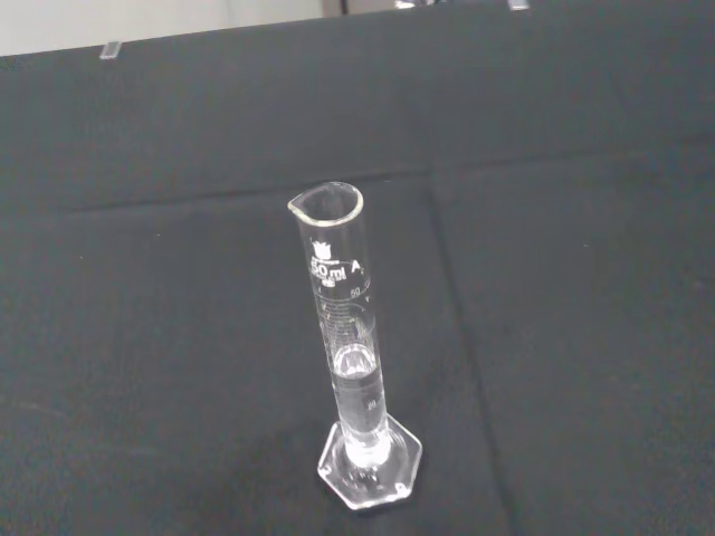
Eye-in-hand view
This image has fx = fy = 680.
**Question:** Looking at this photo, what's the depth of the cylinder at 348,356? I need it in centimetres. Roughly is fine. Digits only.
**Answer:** 33

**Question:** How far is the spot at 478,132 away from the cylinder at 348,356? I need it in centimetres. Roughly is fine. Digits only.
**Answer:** 39

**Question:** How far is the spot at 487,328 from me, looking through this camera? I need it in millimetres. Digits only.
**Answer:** 477

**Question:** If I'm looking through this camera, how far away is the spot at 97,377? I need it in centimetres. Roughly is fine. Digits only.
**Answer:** 48

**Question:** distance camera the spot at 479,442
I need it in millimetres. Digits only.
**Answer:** 414

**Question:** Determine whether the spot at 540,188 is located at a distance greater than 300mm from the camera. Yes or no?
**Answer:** Yes

